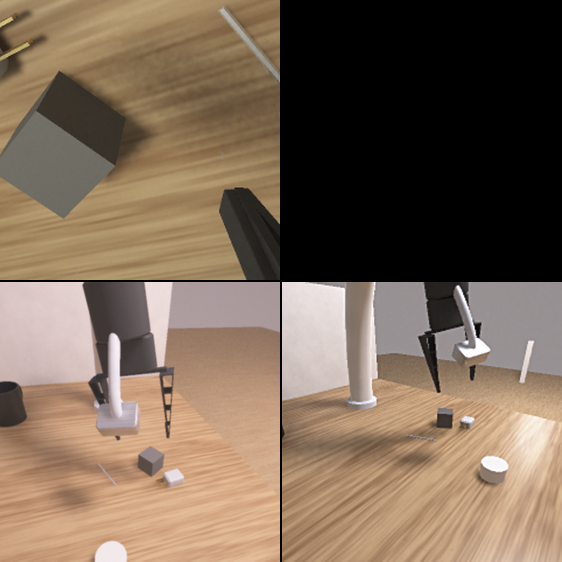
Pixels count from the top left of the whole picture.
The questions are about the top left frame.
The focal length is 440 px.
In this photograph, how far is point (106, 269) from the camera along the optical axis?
0.272 meters

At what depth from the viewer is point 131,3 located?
0.184 meters

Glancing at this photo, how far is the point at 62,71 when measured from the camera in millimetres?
203

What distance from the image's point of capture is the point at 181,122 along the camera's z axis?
21.3cm

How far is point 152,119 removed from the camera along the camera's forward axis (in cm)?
21.4

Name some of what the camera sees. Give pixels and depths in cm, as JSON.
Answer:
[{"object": "block", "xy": [62, 146], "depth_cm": 17.8}]

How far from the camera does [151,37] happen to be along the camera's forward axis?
192 millimetres

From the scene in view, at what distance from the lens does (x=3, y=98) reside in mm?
214

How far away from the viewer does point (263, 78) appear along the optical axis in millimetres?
199
